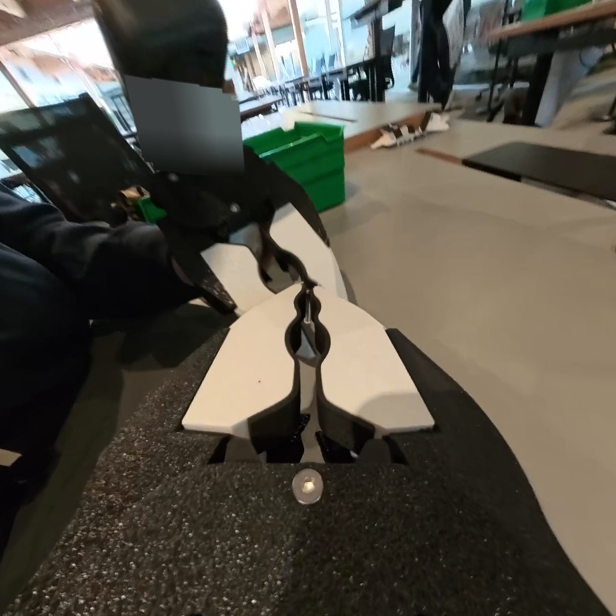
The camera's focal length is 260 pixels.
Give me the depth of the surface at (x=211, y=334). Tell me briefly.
Maybe 10.3 in.

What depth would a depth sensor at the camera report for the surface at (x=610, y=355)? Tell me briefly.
Close to 6.2 in.

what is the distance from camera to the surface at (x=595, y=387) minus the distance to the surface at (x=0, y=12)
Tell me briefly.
My estimate is -156.4 in.

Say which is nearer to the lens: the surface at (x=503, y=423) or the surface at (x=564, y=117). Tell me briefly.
The surface at (x=503, y=423) is nearer the lens.

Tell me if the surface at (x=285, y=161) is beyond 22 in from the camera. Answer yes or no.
No.

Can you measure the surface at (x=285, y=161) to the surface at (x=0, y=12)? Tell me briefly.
They're about 300.6 in apart.

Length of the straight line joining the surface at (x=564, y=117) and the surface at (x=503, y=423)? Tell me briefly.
They're about 139.3 in apart.

